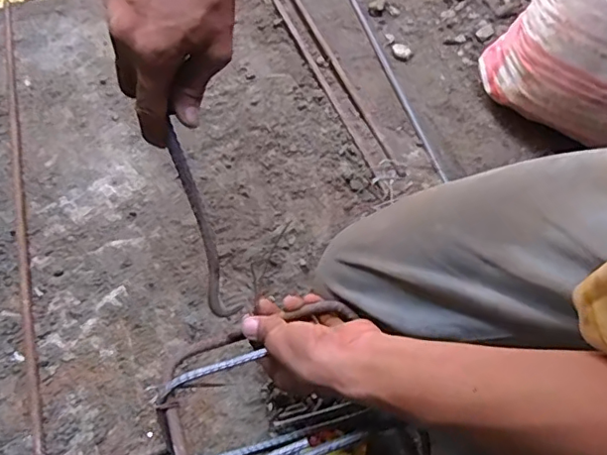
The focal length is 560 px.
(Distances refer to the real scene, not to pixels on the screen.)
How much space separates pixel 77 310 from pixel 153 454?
0.601ft

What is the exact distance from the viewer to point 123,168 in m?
0.745

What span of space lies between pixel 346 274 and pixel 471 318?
11.9 centimetres

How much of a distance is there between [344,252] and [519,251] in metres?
0.161

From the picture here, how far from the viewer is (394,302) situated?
18.63 inches

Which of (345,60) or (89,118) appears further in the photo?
(345,60)

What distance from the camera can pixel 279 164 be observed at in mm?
757

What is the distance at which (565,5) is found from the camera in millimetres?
686

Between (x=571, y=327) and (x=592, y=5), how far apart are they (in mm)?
449

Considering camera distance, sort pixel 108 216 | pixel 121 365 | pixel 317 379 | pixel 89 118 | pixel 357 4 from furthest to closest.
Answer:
pixel 357 4 → pixel 89 118 → pixel 108 216 → pixel 121 365 → pixel 317 379

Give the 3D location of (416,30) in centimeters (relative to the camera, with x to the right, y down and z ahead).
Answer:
(19.4, -33.8, 97.6)

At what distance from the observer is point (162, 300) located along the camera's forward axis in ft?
1.978

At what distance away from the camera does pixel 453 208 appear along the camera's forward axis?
466mm

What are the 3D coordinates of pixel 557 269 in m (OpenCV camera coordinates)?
(0.179, 0.029, 0.387)

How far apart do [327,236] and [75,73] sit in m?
0.500

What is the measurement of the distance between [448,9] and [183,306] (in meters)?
0.732

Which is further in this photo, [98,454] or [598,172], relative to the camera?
[98,454]

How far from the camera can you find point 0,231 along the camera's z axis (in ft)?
2.214

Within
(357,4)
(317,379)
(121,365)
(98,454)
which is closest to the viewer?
(317,379)

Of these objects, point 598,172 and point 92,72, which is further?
point 92,72

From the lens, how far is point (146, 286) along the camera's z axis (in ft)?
2.008

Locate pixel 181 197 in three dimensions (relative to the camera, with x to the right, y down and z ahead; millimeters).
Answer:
(-152, -36, 706)

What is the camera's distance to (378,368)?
378mm
